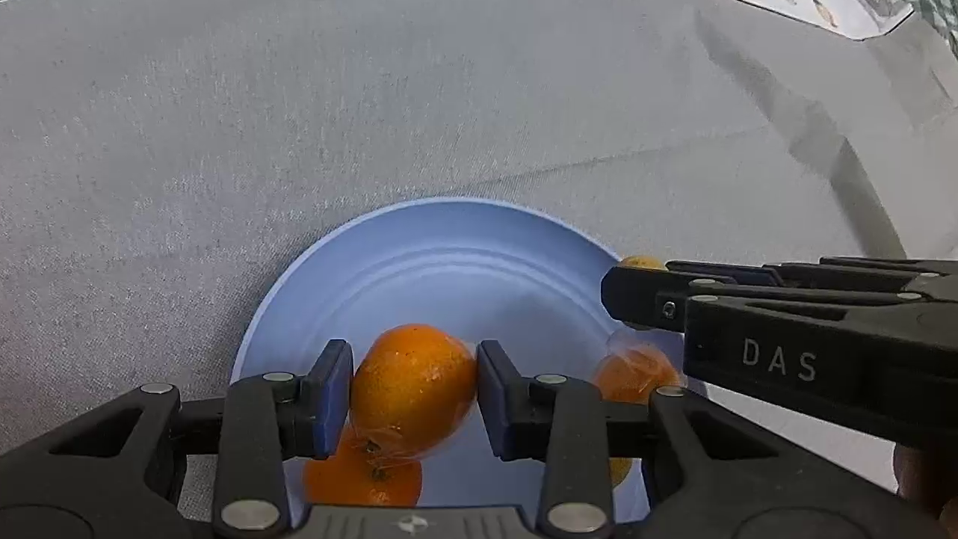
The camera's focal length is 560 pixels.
(1) Is it the orange at (413,392) or the grey cloth at (139,146) that's closer to the camera?
Solution: In the depth comparison of the orange at (413,392) and the grey cloth at (139,146), the closer one is the orange.
(2) Judging by the image, how wide do you think the orange at (413,392) is in centimetres?
Solution: A gripper closing on the orange at (413,392) needs an opening of about 3.1 centimetres.
